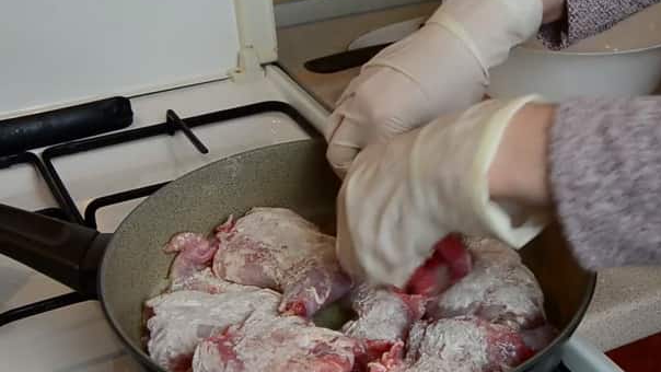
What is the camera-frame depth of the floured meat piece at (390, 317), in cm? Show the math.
Edges: (350, 295), (424, 314)
Actual size parallel to the image plane ~ 4.6 cm
Apparent size = sqrt((424 - 350)**2 + (314 - 295)**2) = 76 px
Focal length ~ 910 px
Distance from the camera = focal length * actual size / apparent size = 910 * 4.6 / 76 = 55.1 cm
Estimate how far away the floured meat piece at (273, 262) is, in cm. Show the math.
Edges: (221, 225), (345, 293)
Actual size parallel to the image plane ~ 9.5 cm
Apparent size = sqrt((345 - 221)**2 + (293 - 225)**2) = 141 px
Distance from the camera = focal length * actual size / apparent size = 910 * 9.5 / 141 = 61.3 cm
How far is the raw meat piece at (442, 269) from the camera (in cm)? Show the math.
Edges: (462, 237), (406, 293)
Actual size parallel to the image plane ~ 5.1 cm
Apparent size = sqrt((462 - 406)**2 + (293 - 237)**2) = 79 px
Distance from the camera = focal length * actual size / apparent size = 910 * 5.1 / 79 = 58.7 cm
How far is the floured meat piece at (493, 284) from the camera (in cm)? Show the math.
Edges: (427, 314), (545, 314)
Actual size parallel to the image plane ~ 7.3 cm
Apparent size = 545 - 427 = 118 px
Distance from the camera = focal length * actual size / apparent size = 910 * 7.3 / 118 = 56.3 cm
